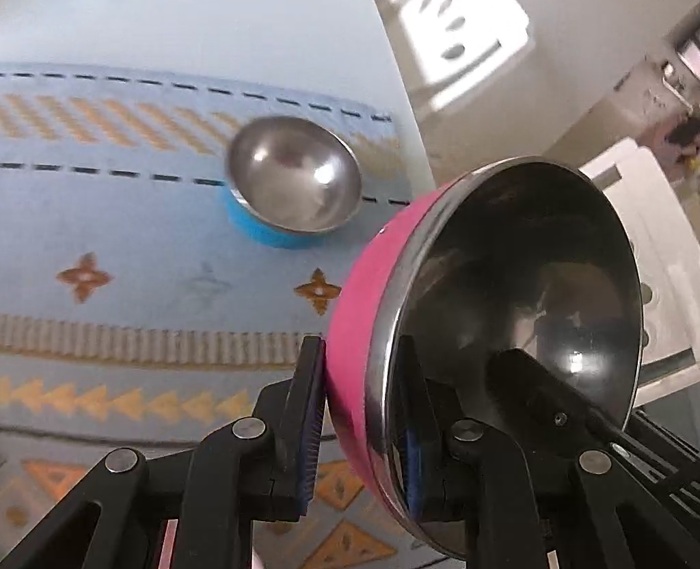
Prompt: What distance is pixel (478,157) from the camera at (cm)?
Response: ~158.2 cm

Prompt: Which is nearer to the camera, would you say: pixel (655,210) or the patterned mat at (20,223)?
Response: the patterned mat at (20,223)

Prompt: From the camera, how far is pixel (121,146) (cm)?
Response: ~33.4 cm

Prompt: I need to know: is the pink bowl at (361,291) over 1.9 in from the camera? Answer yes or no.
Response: yes

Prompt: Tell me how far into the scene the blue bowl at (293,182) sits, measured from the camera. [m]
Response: ~0.358 m

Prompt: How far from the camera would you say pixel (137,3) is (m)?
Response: ~0.411 m

